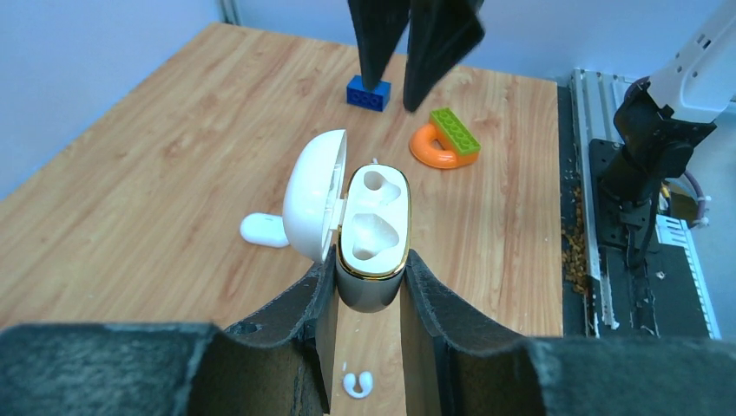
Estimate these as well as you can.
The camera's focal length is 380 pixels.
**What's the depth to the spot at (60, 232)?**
45.5 centimetres.

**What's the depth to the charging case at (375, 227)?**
11.7 centimetres.

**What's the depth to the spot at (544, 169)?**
54.6 centimetres.

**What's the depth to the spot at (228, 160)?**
53.8 centimetres.

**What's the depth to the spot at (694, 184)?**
51.9 centimetres.

